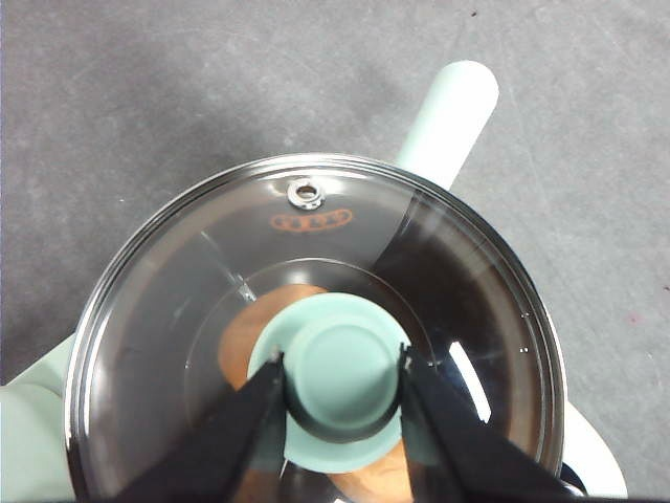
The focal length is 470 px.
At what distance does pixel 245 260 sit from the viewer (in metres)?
0.18

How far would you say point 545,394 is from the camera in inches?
6.39

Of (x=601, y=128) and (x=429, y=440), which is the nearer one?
(x=429, y=440)

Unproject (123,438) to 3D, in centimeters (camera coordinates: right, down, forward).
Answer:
(-7.0, 5.9, 15.2)

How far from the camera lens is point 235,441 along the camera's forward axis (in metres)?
0.08

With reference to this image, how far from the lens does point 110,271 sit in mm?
155

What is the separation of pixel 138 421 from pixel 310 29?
1.005 ft

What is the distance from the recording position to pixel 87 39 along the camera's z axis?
0.34 meters

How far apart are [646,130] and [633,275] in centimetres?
11.9

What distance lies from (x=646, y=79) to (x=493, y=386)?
337mm

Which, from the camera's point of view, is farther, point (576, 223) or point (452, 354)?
point (576, 223)

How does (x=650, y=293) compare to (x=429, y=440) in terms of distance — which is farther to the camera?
(x=650, y=293)

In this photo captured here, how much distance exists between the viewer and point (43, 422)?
0.20 meters

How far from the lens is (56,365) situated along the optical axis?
22.5cm

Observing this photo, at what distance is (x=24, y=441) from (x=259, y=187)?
142mm

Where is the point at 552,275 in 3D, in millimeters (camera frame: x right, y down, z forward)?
(144, 16, 329)

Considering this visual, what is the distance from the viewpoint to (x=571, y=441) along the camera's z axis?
0.795 feet

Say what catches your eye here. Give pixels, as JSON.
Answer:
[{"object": "clear glass lid", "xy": [315, 220]}]
